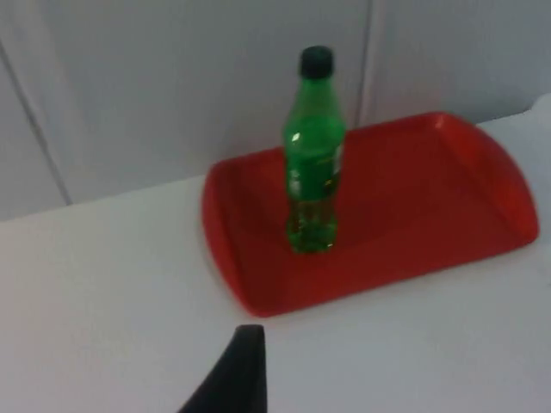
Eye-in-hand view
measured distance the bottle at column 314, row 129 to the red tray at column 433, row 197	24.5 centimeters
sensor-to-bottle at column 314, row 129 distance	48.9 centimeters
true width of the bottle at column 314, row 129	5.5 centimeters
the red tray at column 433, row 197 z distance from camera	66.5 centimeters
